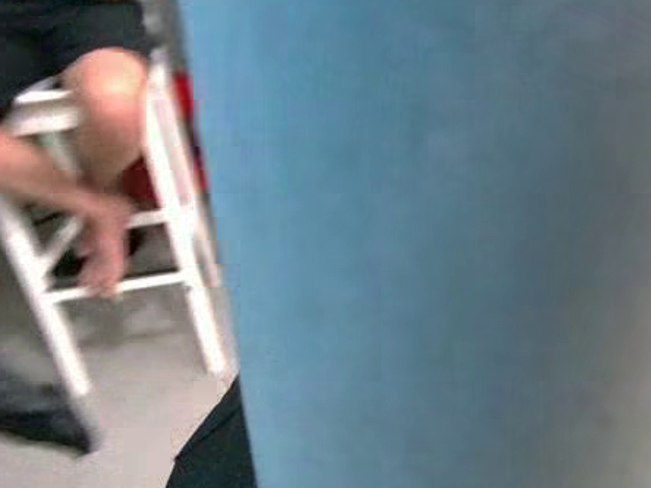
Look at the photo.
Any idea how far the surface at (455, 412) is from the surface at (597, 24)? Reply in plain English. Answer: The distance of the surface at (455, 412) from the surface at (597, 24) is about 0.031 m.
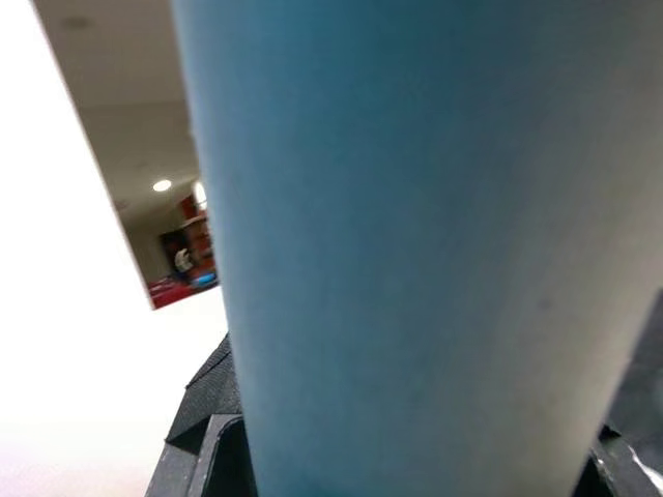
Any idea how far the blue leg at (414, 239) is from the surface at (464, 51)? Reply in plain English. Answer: The distance of the blue leg at (414, 239) from the surface at (464, 51) is about 0.018 m.
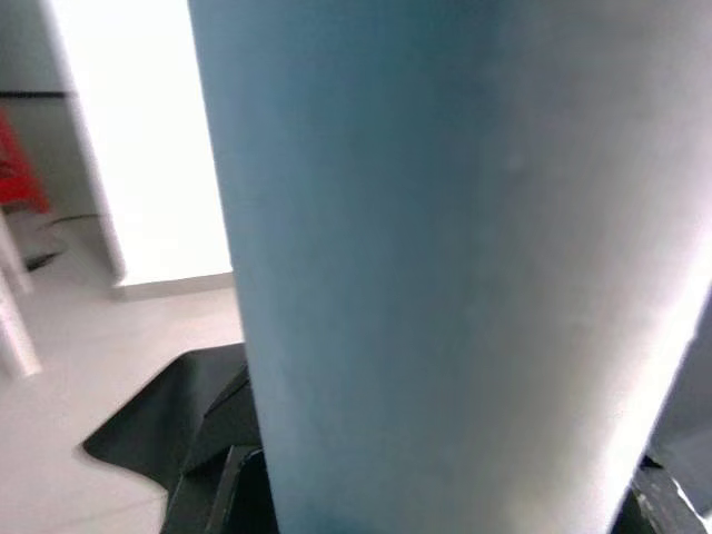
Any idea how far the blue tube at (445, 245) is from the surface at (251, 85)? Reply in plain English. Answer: The distance of the blue tube at (445, 245) from the surface at (251, 85) is about 0.024 m.
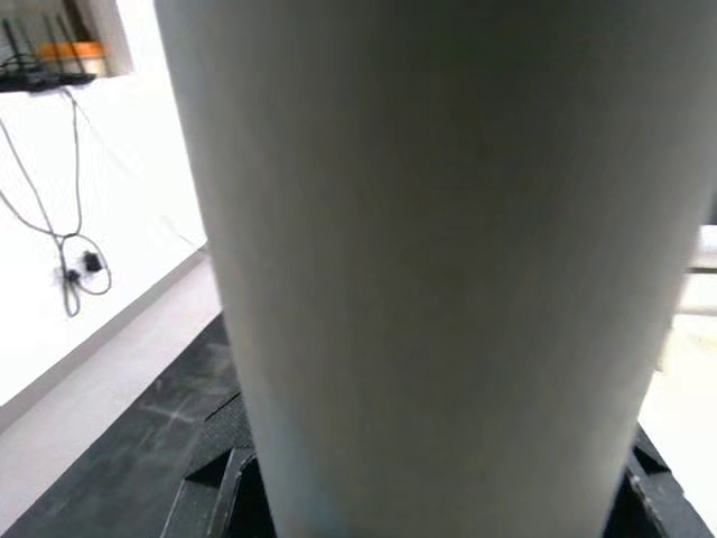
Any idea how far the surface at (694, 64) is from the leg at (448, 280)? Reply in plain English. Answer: The distance of the surface at (694, 64) from the leg at (448, 280) is about 0.027 m.
